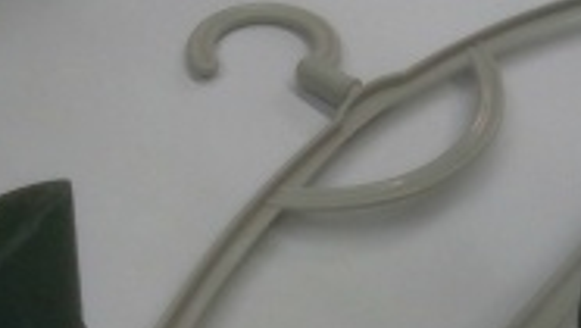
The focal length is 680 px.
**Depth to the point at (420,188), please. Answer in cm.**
About 23.2 centimeters.

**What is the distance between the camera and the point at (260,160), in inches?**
About 9.8 inches.

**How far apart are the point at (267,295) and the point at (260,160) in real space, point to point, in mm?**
About 57 millimeters.

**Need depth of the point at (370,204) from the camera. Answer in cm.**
About 22.8 centimeters.

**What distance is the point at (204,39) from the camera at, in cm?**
About 29.2 centimeters.

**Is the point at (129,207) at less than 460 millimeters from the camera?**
Yes.

